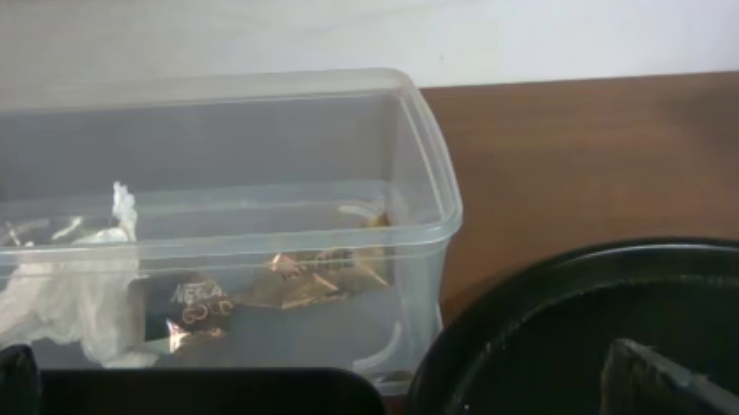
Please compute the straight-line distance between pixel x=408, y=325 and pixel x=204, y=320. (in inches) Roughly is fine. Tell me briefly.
Best guess: 4 inches.

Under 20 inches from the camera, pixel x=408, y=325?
Yes

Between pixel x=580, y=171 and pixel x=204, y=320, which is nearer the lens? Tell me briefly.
Pixel x=204, y=320.

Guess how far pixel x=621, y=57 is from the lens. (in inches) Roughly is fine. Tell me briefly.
About 25 inches from the camera.

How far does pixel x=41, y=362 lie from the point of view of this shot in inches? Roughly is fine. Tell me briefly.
Around 12 inches.

